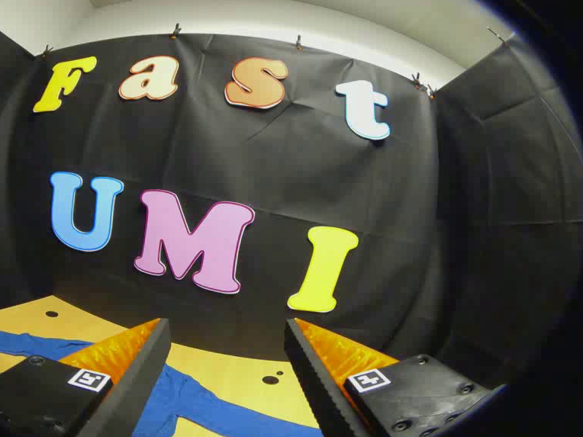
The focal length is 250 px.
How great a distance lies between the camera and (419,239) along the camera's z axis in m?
0.767

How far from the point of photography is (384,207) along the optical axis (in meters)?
0.737

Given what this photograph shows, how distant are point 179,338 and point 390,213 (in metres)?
0.852

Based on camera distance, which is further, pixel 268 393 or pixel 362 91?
pixel 362 91

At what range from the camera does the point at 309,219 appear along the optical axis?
2.307ft

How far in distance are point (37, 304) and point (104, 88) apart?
1.027 meters

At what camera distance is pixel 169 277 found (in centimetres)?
66.4

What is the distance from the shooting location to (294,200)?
27.23 inches

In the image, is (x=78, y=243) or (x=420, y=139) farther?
(x=420, y=139)

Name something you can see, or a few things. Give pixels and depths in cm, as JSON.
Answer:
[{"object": "table", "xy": [223, 367], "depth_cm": 64.4}]

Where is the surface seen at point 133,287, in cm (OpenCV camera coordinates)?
(-50.8, 27.0, 65.5)

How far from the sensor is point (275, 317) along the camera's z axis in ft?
2.376

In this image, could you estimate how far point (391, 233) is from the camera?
74.7 cm

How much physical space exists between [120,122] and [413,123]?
1016 mm

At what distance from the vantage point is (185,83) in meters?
0.605

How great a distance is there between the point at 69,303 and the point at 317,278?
0.985 metres

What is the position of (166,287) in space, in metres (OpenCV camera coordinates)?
(-0.380, 0.256, 0.667)
